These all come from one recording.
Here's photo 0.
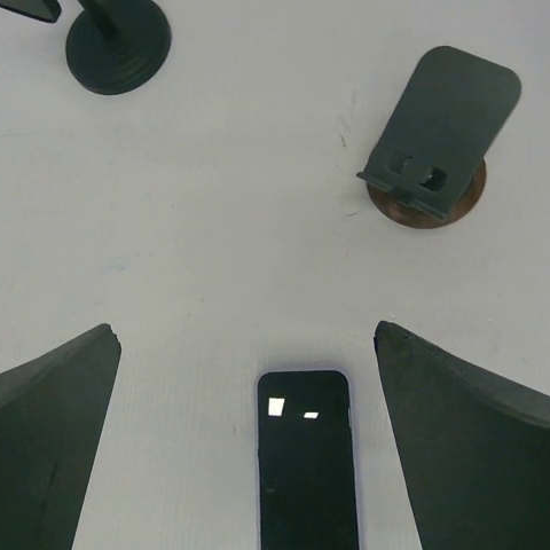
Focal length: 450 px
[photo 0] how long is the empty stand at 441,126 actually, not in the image 12.6 centimeters
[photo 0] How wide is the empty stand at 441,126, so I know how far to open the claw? 7.0 centimeters
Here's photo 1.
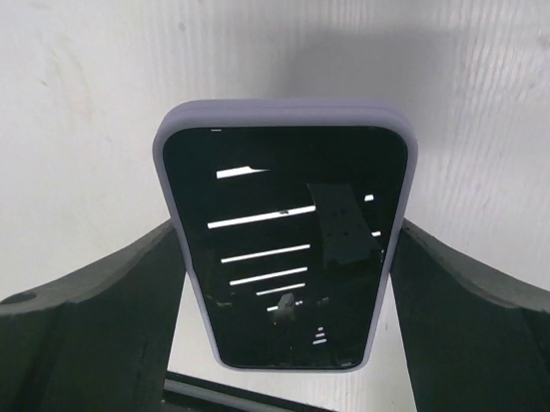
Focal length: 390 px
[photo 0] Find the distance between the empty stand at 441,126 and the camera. 29.9 centimeters
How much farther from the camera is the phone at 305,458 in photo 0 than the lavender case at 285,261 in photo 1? 19.0 centimeters
